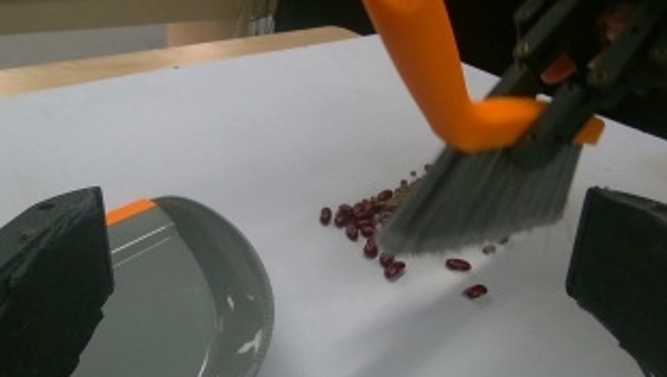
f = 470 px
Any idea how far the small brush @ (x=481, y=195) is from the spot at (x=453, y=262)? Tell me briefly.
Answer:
I'd say 0.08 metres.
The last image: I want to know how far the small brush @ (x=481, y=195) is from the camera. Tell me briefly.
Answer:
Somewhere near 0.23 metres.
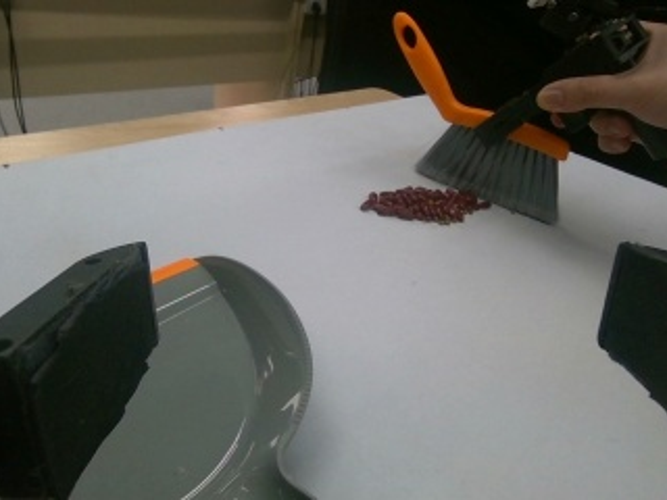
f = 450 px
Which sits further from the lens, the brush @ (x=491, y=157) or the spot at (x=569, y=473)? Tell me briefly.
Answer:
That would be the brush @ (x=491, y=157).
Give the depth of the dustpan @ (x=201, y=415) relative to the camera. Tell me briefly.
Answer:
0.20 metres or so.
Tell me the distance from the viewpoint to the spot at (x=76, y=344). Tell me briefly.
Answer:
It's about 0.06 metres away.
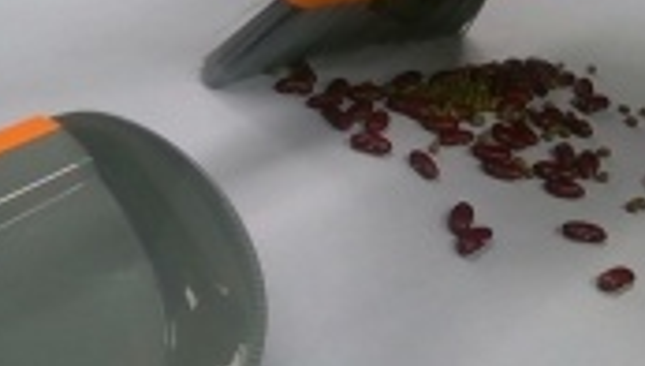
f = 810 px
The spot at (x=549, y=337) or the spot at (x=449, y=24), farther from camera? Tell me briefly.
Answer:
The spot at (x=449, y=24) is the more distant one.
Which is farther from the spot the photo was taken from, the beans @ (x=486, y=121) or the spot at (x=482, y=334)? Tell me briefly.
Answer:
The more distant is the beans @ (x=486, y=121).
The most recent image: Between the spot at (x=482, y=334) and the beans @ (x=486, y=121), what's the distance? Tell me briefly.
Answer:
Straight line: 0.12 metres.
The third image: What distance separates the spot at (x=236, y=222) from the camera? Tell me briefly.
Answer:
I'd say 0.22 metres.
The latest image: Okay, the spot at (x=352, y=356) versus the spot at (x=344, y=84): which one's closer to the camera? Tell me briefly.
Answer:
the spot at (x=352, y=356)
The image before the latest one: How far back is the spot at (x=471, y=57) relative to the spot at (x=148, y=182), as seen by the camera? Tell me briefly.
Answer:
The spot at (x=471, y=57) is 0.73 metres farther back.
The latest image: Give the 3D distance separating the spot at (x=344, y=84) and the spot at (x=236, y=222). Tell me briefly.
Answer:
That's roughly 0.14 metres.
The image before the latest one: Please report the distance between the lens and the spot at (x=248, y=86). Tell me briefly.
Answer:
Approximately 1.81 metres.
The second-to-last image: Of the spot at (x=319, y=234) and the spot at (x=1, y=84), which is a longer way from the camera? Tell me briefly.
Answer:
The spot at (x=1, y=84) is further away.
